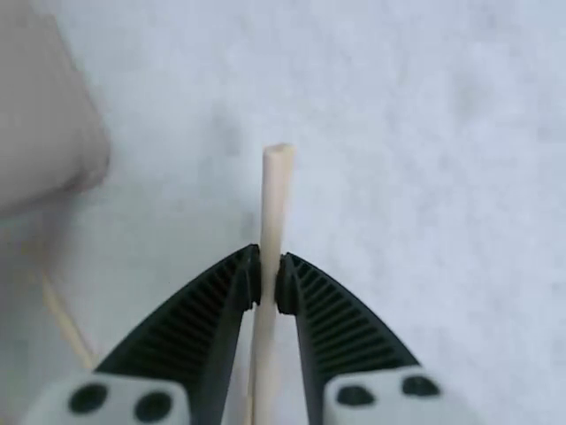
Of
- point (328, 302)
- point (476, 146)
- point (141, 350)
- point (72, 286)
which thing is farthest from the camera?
point (72, 286)

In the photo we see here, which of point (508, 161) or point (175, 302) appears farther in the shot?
point (508, 161)

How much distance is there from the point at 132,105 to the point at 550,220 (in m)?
0.16

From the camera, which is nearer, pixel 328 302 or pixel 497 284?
pixel 328 302

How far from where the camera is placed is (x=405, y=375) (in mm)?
82

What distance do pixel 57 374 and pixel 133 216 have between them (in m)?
0.09

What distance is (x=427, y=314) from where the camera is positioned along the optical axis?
0.515 ft

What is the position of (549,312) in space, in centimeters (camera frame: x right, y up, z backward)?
(9.7, -3.7, -15.0)

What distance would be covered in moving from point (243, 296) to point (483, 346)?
0.330 ft

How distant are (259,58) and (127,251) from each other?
0.09 meters

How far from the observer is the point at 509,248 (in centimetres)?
14.6

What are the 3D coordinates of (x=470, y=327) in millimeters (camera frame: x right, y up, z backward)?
(70, -45, -156)

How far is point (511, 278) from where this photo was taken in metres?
0.15

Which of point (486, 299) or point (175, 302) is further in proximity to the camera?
point (486, 299)

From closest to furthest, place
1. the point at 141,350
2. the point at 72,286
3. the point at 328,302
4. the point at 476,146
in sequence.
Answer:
1. the point at 141,350
2. the point at 328,302
3. the point at 476,146
4. the point at 72,286

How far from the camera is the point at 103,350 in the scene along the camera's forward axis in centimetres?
17.7

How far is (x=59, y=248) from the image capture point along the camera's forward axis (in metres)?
0.17

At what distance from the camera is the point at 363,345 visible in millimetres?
95

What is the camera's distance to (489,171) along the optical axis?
0.461 feet

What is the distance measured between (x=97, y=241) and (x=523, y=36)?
171 millimetres

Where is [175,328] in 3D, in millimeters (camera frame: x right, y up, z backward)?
(-28, -28, -98)

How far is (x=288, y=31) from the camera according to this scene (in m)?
0.14
